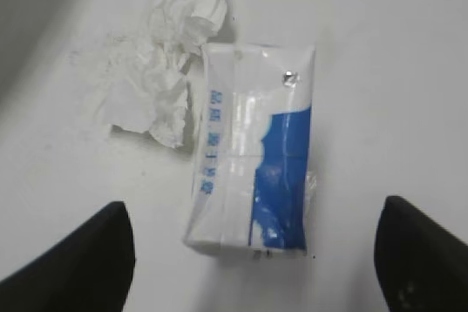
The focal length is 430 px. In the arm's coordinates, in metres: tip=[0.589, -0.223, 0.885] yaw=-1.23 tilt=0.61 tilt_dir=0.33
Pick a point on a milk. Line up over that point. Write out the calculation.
Milk: at (251, 162)
Spot straight below the gripper: (258, 235)
Gap right in the image ≈ -0.002 m
Gap up in the image ≈ 0.020 m
Image right, in the arm's axes = (cos(yaw), sin(yaw)) = (cos(-1.23), sin(-1.23)) = (0.334, -0.942)
Image up, in the arm's axes = (-sin(yaw), cos(yaw)) = (0.942, 0.334)
Move = gap right × image right + gap up × image up = -0.002 × (0.334, -0.942) + 0.020 × (0.942, 0.334) = (0.018, 0.009) m
New position = tip + move = (0.589, -0.223) + (0.018, 0.009) = (0.607, -0.214) m
Distance to move = √(0.018² + 0.009²) = 0.02012 m
Lined up before the move (within 0.02 m)? 0.02012 ≥ 0.02, so no
